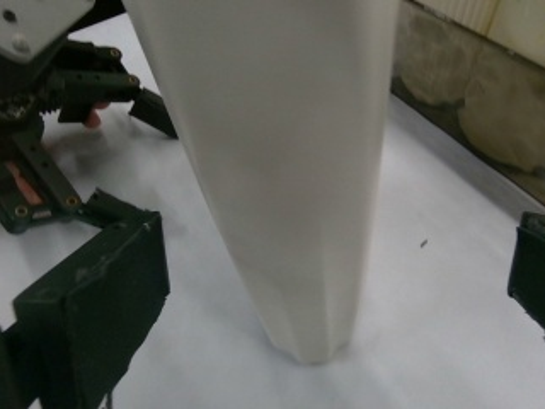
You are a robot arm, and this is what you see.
The z-distance from the camera to pixel x=51, y=164 is 0.208 m.
Pixel x=443, y=377 has a depth from the camera of 0.168 m.
In the real scene, pixel x=51, y=164 and pixel x=22, y=84 are separated by 0.041 m, point to point.
The camera is separated from pixel x=143, y=123 by 0.301 m.
The range from the camera to pixel x=413, y=300 is 0.191 m.
The z-distance from the camera to pixel x=286, y=215 is 0.095 m.
Between pixel x=413, y=300 and pixel x=286, y=215, the distance is 0.128 m.
The scene depth at pixel x=22, y=84 is 0.193 m.
